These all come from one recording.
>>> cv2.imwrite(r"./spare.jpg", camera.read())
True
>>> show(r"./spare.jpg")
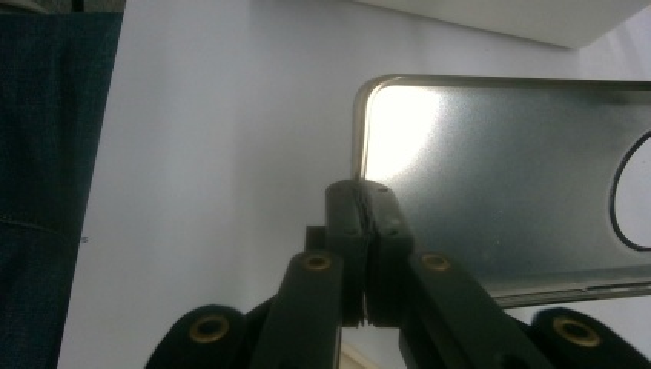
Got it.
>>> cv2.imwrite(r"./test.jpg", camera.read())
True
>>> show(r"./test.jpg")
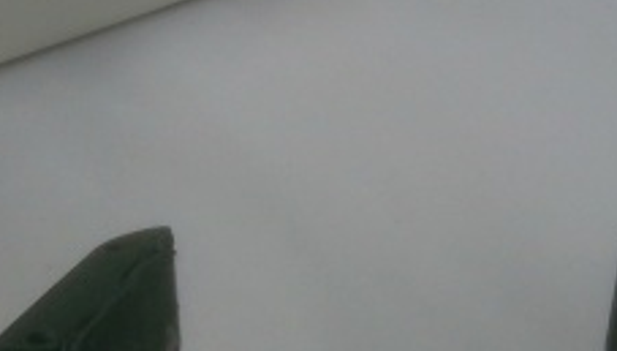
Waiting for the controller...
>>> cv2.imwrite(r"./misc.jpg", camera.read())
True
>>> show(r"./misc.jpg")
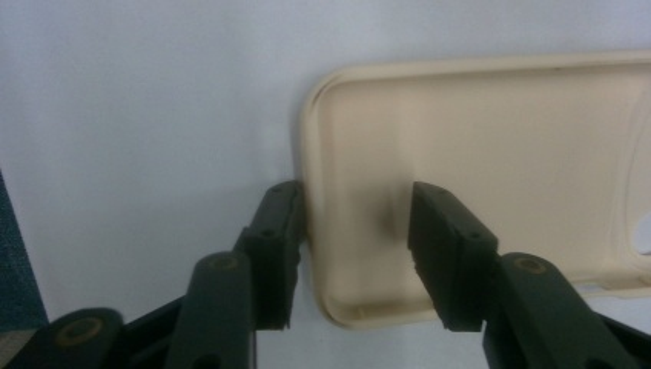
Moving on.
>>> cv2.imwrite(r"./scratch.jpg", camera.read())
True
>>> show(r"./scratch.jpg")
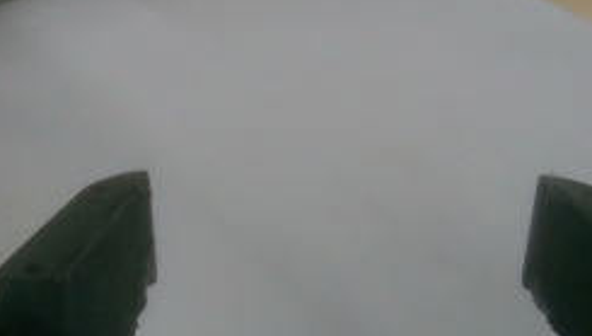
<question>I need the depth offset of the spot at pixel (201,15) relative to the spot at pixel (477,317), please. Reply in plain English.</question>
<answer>Relative to the spot at pixel (477,317), the spot at pixel (201,15) is further back by 12.6 cm.</answer>
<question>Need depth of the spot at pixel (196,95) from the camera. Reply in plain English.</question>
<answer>Relative to the camera, the spot at pixel (196,95) sits at a depth of 28.6 cm.</answer>
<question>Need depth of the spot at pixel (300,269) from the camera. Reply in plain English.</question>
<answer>In camera coordinates, the spot at pixel (300,269) has a depth of 22.0 cm.</answer>
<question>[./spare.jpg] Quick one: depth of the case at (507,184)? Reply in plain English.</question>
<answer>Measured from the camera, the case at (507,184) is 12.0 cm away.</answer>
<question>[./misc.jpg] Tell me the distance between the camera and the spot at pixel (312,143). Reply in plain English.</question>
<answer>The depth of the spot at pixel (312,143) is 10.5 cm.</answer>
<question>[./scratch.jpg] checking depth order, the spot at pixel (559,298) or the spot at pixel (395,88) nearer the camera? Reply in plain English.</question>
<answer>When the spot at pixel (559,298) and the spot at pixel (395,88) are compared by distance to the camera, the closer is the spot at pixel (559,298).</answer>
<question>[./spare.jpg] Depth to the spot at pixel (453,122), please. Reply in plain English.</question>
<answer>The scene depth at the spot at pixel (453,122) is 10.6 cm.</answer>
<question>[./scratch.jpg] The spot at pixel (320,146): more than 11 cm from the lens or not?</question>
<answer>yep</answer>
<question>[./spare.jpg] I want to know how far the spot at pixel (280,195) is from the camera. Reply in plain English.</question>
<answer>In camera coordinates, the spot at pixel (280,195) has a depth of 19.7 cm.</answer>
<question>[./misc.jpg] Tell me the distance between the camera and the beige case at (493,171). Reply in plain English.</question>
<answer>Measured from the camera, the beige case at (493,171) is 11.5 cm away.</answer>
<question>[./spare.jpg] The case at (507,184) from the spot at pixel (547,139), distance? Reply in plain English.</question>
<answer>In the real scene, the case at (507,184) and the spot at pixel (547,139) are separated by 2.1 cm, point to point.</answer>
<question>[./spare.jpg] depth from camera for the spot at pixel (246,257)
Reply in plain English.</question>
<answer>The scene depth at the spot at pixel (246,257) is 18.3 cm.</answer>
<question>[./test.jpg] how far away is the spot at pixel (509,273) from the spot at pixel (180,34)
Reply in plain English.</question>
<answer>From the spot at pixel (180,34) to the spot at pixel (509,273) it is 21.2 cm.</answer>
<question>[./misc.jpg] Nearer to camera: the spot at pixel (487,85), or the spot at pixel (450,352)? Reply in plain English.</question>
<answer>In the comparison between the spot at pixel (487,85) and the spot at pixel (450,352), the closer to the camera is the spot at pixel (487,85).</answer>
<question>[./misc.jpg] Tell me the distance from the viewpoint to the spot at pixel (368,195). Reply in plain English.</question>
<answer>The scene depth at the spot at pixel (368,195) is 11.2 cm.</answer>
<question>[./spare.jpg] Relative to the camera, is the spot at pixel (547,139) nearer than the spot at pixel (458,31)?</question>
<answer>yep</answer>
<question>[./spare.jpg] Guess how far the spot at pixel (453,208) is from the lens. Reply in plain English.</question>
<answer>The distance between the camera and the spot at pixel (453,208) comes out to 11.7 cm.</answer>
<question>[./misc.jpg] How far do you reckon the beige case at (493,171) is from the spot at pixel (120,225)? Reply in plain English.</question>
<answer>A string stretched from the beige case at (493,171) to the spot at pixel (120,225) would measure 12.6 cm.</answer>
